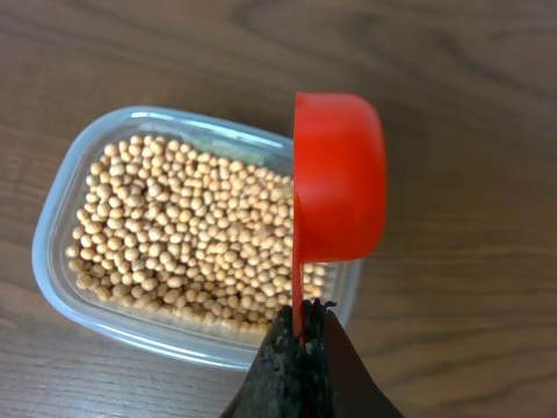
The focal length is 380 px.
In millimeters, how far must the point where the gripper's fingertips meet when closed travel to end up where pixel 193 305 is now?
129

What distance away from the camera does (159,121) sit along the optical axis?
21.1 centimetres

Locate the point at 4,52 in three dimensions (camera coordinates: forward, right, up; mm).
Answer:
(287, -205, 117)

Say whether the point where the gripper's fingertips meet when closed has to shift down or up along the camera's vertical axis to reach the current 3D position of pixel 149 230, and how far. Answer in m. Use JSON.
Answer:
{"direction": "up", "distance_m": 0.022}

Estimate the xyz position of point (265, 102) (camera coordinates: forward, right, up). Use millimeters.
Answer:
(292, -10, 82)

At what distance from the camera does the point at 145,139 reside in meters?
0.215

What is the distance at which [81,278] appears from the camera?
19.6 centimetres

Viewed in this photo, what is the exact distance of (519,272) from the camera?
0.274m

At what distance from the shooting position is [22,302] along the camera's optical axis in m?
0.252

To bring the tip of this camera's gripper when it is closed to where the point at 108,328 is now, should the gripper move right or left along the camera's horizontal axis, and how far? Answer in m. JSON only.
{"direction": "left", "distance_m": 0.086}

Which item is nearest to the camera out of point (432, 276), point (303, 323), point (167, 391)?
point (303, 323)

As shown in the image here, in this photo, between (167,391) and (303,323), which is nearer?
(303,323)

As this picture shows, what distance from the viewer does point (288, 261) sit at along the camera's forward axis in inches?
8.80

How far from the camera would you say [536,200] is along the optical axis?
0.943 feet

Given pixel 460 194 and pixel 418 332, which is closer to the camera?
pixel 418 332

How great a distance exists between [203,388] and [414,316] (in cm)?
15.2

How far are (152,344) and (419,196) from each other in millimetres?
209

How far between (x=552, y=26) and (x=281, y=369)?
40.3 centimetres

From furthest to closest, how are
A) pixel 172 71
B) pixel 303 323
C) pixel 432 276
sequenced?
1. pixel 172 71
2. pixel 432 276
3. pixel 303 323

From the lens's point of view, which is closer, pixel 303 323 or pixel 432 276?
pixel 303 323

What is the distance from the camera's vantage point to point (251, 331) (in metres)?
0.214

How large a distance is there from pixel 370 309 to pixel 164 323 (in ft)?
0.464

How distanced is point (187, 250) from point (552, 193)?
28.2 cm

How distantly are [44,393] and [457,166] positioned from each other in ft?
1.076

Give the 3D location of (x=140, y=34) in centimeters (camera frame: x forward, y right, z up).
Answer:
(29.9, -10.8, 13.8)

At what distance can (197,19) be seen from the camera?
30.4cm

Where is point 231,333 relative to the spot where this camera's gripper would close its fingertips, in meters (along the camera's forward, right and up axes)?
(0.113, -0.029, -0.034)
